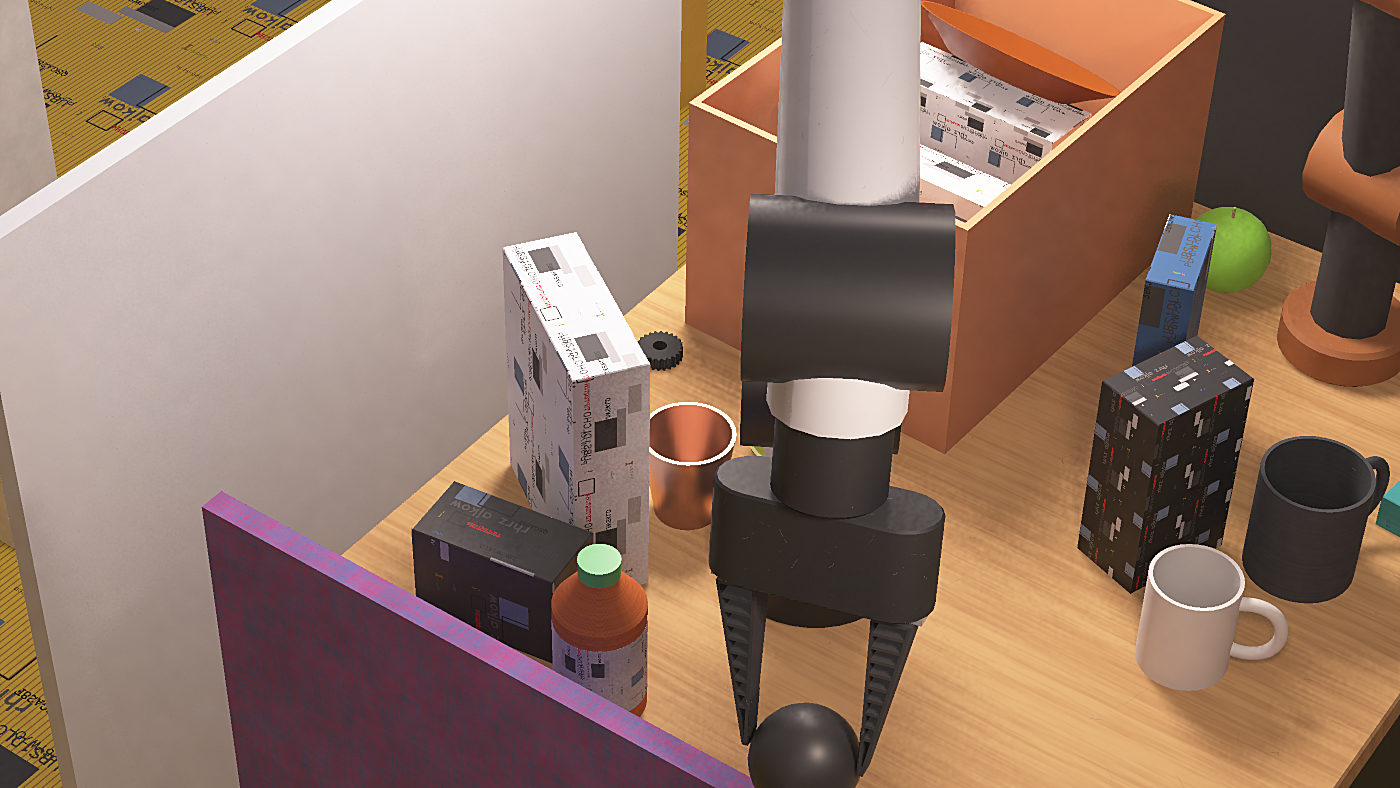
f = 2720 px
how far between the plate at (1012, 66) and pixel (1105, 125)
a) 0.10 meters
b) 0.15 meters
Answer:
a) 0.10 meters
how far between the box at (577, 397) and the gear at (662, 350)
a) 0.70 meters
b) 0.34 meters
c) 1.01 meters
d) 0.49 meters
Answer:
b) 0.34 meters
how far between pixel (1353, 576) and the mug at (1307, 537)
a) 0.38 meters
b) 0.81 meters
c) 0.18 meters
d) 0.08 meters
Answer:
d) 0.08 meters
